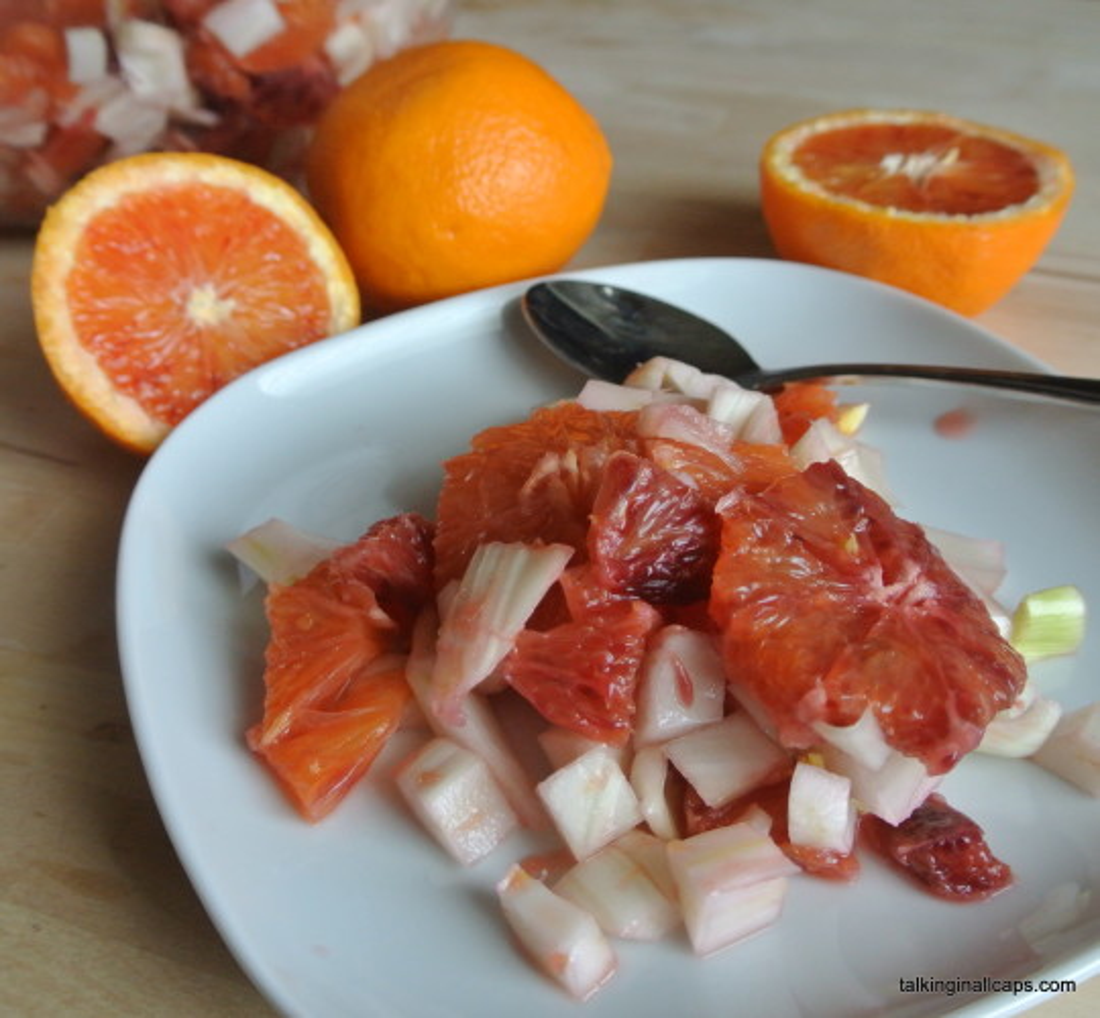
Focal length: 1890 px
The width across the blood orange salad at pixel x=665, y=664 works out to 13 cm.
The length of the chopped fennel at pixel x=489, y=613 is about 3 cm.
